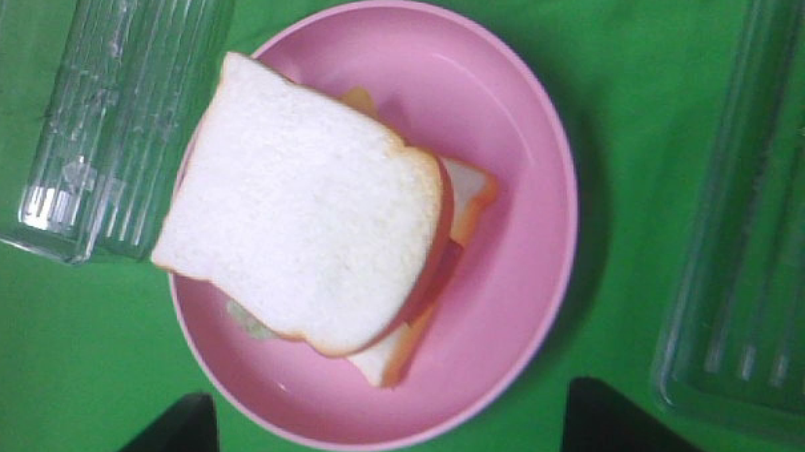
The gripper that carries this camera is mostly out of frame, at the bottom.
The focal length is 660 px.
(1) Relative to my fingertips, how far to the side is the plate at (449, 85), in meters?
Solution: Around 0.037 meters to the right.
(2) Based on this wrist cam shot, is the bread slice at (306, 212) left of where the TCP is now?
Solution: Yep.
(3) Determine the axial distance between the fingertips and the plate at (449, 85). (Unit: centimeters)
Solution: It's 21.7 centimeters.
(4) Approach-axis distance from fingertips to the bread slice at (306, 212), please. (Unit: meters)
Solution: 0.171 meters from the fingertips.
